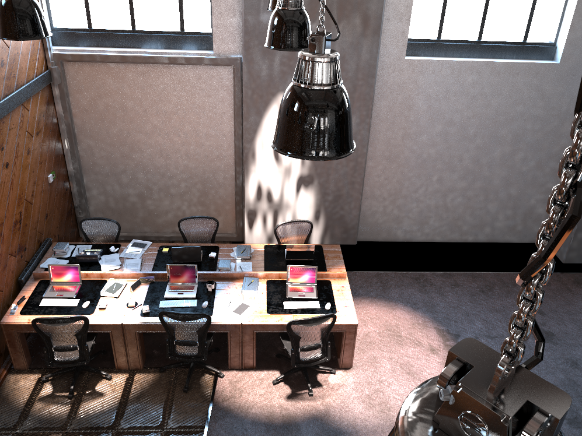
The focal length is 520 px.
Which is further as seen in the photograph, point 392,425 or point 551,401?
point 392,425

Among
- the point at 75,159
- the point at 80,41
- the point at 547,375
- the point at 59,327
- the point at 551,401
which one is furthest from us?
the point at 75,159

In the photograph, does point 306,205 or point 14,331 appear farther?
point 306,205

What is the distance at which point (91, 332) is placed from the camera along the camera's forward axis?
6.18m

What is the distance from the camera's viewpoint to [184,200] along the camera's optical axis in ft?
28.2

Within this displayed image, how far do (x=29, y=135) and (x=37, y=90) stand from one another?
0.64 metres

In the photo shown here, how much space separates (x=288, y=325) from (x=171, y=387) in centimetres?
166

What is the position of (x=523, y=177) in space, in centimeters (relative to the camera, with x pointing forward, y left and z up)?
(867, -389, 68)

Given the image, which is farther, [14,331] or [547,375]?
[547,375]

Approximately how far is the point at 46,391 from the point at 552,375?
6.11 metres

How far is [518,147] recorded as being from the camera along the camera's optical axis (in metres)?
8.39

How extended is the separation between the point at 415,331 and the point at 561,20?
200 inches

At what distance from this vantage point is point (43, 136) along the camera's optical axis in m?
7.25

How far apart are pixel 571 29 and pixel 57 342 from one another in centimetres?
802

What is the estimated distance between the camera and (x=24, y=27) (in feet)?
14.7

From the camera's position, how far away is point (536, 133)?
27.2 feet

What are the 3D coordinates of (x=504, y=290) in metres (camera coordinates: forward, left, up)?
(8.00, -3.30, -1.12)

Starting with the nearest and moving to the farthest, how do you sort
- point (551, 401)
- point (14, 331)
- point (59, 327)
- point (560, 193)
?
point (560, 193) < point (551, 401) < point (59, 327) < point (14, 331)

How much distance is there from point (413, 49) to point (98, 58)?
15.0 feet

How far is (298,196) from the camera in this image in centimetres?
828

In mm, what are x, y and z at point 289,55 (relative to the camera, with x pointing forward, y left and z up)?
(7190, 16, 2266)

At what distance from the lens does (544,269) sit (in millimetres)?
511

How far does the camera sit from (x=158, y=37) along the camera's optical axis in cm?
748
